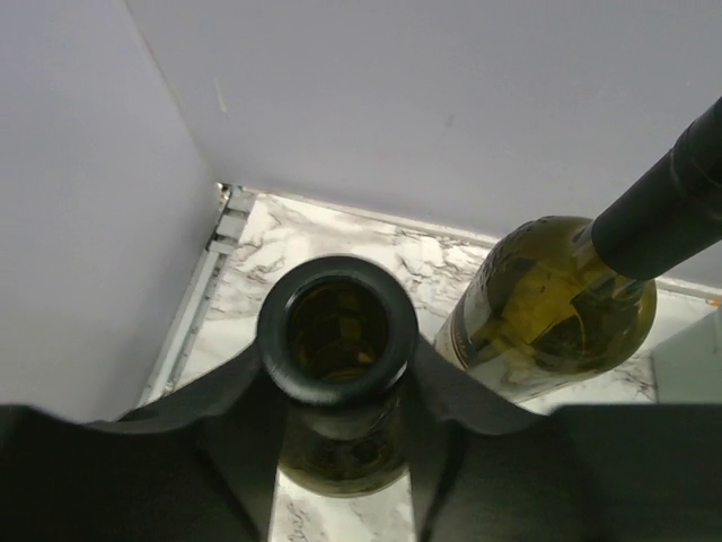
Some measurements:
Operator: As seen in the photo, which lies farther from the camera: the spot at (549, 40) or the spot at (267, 463)?
Robot: The spot at (549, 40)
Operator: What is the depth value of the spot at (367, 156)?
Robot: 0.359 metres
Operator: Which has the larger depth value, the spot at (505, 136) or the spot at (26, 285)?
Robot: The spot at (505, 136)
